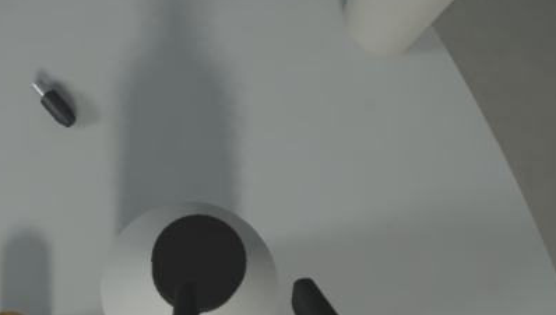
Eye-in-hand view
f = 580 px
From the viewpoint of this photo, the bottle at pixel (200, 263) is 17 cm away.
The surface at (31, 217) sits 31 cm from the camera.
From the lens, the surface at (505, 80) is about 127 cm away.
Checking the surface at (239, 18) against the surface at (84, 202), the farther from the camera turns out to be the surface at (239, 18).
